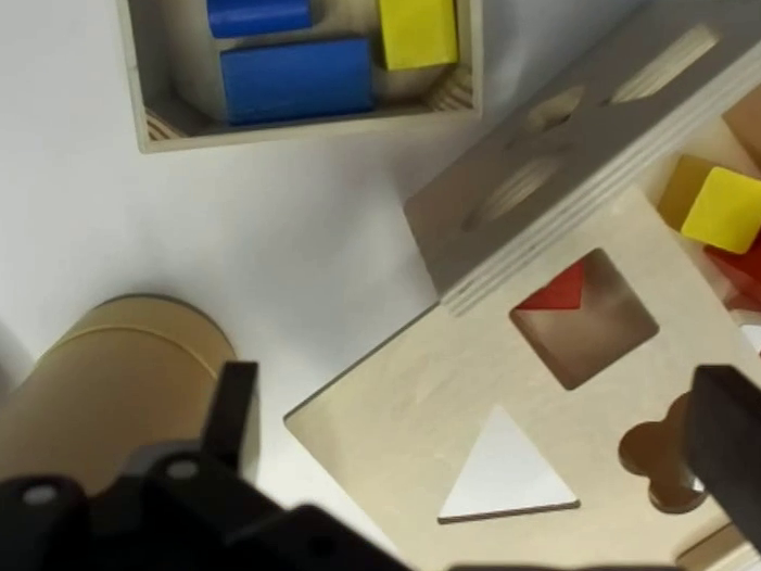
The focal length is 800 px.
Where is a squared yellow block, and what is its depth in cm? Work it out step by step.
Position in the image: (715, 206)
Edges: (702, 241), (729, 170)
Size in the image = sqrt((729 - 702)^2 + (241 - 170)^2) = 76 px
Actual size ≈ 3.1 cm
Distance from the camera = focal length * actual size / size in the image = 800 * 3.1 / 76 = 32.6 cm
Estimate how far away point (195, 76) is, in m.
0.355
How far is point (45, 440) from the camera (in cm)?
24.7
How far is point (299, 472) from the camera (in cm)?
42.0
